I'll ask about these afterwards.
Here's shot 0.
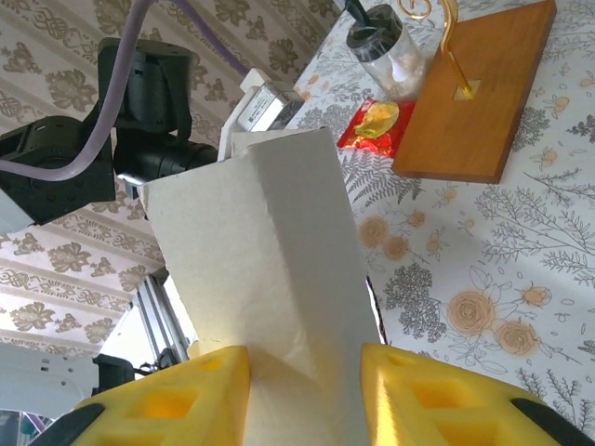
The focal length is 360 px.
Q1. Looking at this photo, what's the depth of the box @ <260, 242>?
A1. about 80 mm

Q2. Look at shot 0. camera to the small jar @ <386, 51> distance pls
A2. about 420 mm

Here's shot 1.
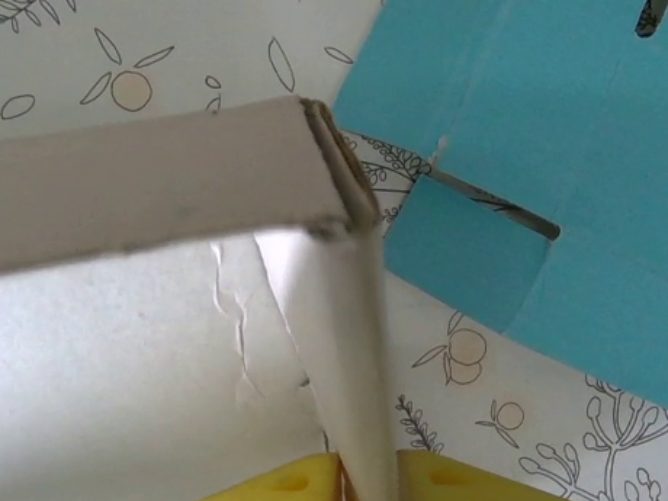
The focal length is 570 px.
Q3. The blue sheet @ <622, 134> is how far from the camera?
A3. about 117 mm

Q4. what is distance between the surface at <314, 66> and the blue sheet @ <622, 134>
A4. about 71 mm

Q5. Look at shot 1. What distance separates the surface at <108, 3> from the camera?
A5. about 134 mm

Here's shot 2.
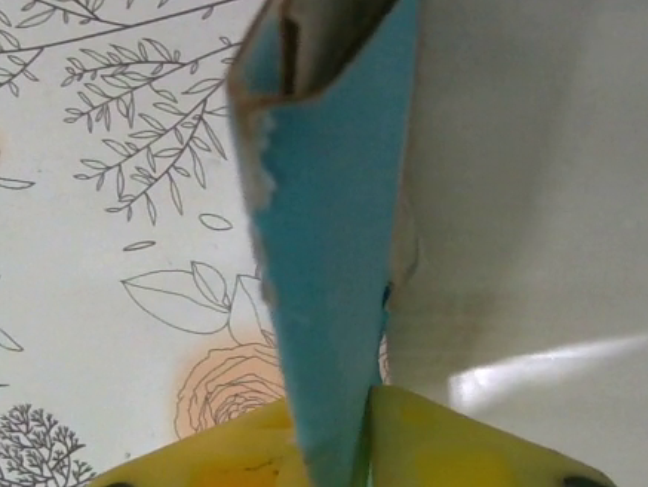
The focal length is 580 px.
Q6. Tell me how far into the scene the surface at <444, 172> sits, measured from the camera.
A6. about 115 mm

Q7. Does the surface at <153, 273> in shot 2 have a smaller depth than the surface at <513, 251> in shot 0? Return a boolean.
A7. true

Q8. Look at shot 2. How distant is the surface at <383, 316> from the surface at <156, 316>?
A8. about 54 mm

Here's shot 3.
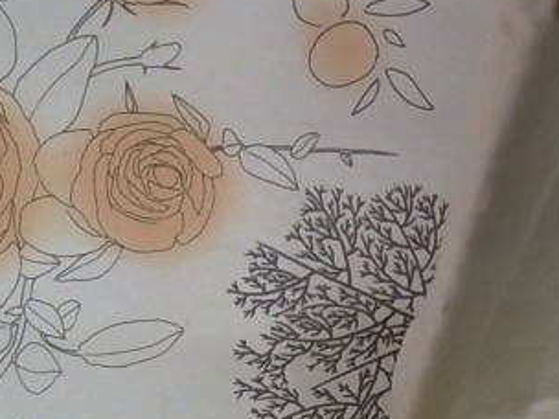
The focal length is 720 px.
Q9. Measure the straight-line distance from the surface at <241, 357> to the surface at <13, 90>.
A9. about 65 mm

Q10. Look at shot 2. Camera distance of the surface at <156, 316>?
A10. about 136 mm

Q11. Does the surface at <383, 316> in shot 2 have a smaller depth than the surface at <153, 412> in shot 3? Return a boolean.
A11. true

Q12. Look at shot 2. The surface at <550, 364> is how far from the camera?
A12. about 121 mm

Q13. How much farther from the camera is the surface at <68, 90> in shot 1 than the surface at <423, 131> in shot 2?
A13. 20 mm

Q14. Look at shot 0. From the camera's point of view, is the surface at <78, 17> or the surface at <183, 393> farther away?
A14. the surface at <78, 17>

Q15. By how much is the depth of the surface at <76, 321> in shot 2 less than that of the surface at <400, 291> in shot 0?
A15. 247 mm

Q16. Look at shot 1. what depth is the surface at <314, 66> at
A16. about 135 mm

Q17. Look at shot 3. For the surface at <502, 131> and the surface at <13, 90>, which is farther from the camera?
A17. the surface at <13, 90>

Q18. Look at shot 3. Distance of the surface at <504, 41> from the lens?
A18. about 120 mm

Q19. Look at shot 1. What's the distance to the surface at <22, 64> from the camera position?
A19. about 133 mm

